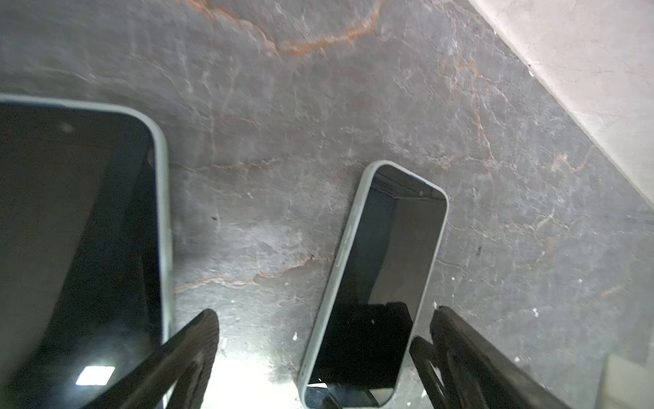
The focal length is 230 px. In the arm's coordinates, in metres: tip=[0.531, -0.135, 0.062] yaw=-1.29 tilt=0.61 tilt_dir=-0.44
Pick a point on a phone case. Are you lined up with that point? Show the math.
Phone case: pixel (366, 178)
Where the gripper would land, going straight down: (291, 284)
Error right in the image ≈ 0.047 m
Error up in the image ≈ 0.059 m
Image right, in the arm's axes = (cos(yaw), sin(yaw)) = (cos(-1.29), sin(-1.29)) = (0.277, -0.961)
Image up, in the arm's axes = (-sin(yaw), cos(yaw)) = (0.961, 0.277)
Move = error right × image right + error up × image up = 0.047 × (0.277, -0.961) + 0.059 × (0.961, 0.277) = (0.070, -0.029) m
Target = tip + move = (0.531, -0.135) + (0.070, -0.029) = (0.601, -0.164) m
Length of the move = √(0.070² + (-0.029)²) = 0.076 m
Lined up (within 0.02 m)? 0.076 ≥ 0.02, so no
